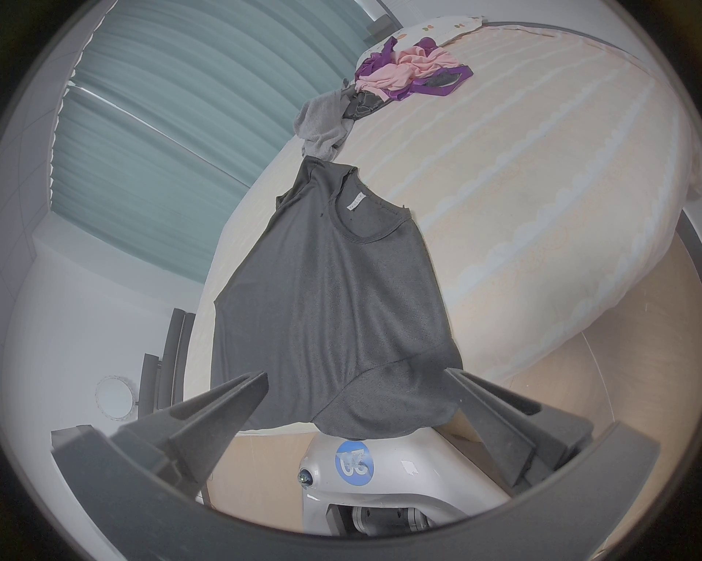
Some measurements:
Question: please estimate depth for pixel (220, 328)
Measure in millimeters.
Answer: 476 mm

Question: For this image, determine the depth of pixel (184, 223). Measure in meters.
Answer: 1.541 m

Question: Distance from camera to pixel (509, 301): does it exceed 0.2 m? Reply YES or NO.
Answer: NO

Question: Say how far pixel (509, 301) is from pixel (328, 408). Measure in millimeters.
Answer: 195 mm

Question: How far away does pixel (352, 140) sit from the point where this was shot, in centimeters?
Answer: 38.2 cm

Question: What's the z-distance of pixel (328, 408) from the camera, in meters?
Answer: 0.178 m

